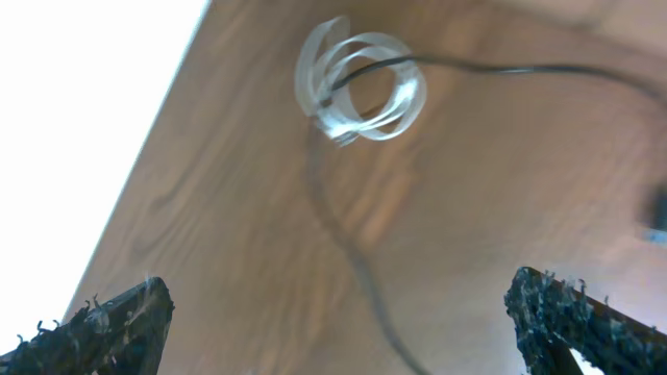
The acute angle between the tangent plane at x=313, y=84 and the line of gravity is 89°.
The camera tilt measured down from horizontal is 68°.
